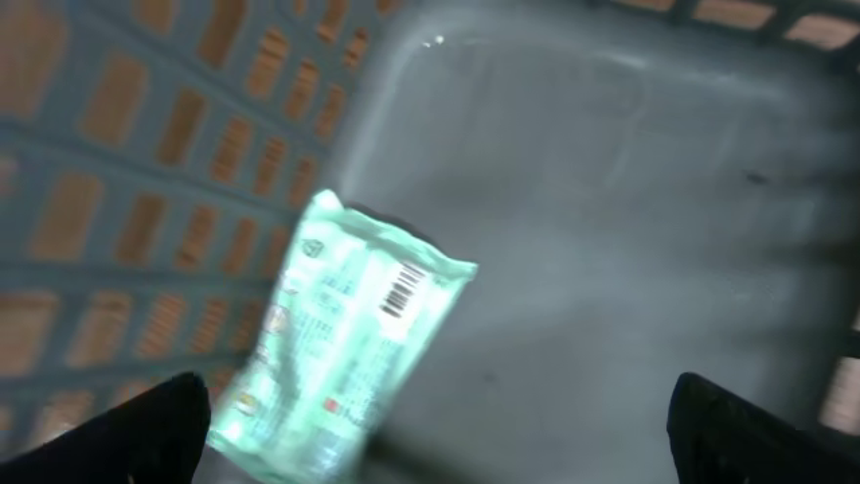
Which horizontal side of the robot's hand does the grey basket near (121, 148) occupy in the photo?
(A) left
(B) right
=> A
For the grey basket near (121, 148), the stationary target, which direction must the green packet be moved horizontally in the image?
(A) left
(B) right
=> A
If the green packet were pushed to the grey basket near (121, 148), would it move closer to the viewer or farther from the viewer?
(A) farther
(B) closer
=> B
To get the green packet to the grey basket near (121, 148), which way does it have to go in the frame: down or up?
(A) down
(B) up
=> B
